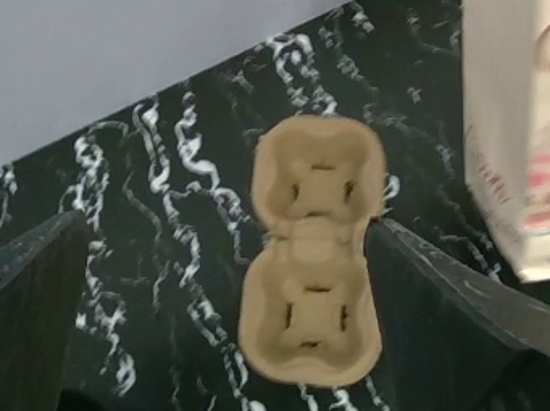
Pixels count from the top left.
Operator: Along the tool's pointing axis, how far past the tip is the brown pulp cup carrier? Reply in plain English.
Robot: The gripper's remaining advance to be level with the brown pulp cup carrier is 17.8 cm.
Operator: Give the lateral move that would center the gripper on the brown pulp cup carrier. Reply in plain English.
Robot: I need to move sideways to line up with the brown pulp cup carrier, and the move is 6.3 cm right.
